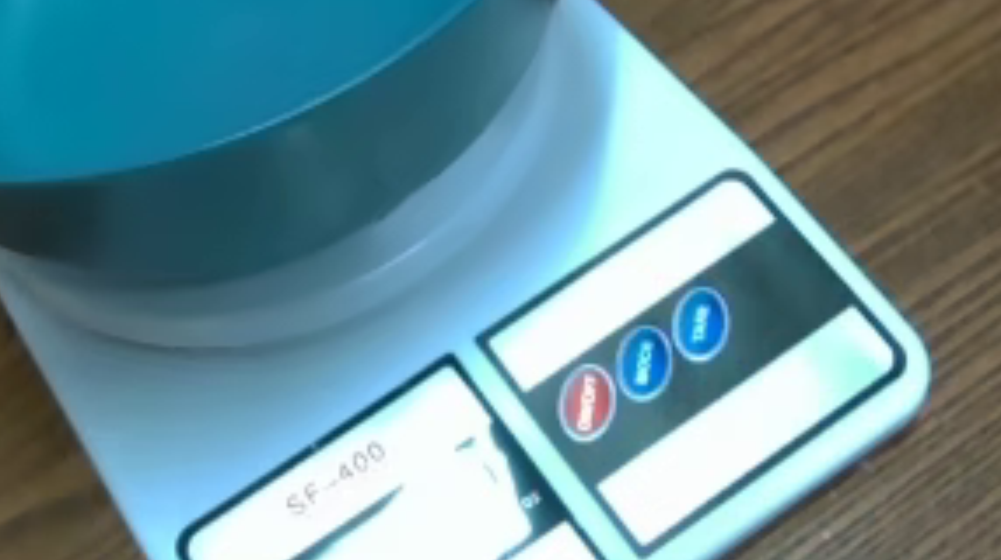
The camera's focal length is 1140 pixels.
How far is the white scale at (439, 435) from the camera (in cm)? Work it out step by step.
True size ≈ 15.1 cm
Edge pixels: (140, 543), (764, 168)
Size in pixels = sqrt((764 - 140)^2 + (543 - 168)^2) = 728 px
Distance from the camera = focal length * true size / size in pixels = 1140 * 15.1 / 728 = 23.6 cm
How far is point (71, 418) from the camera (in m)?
0.240
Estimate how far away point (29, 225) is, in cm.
18.1
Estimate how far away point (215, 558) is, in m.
0.225
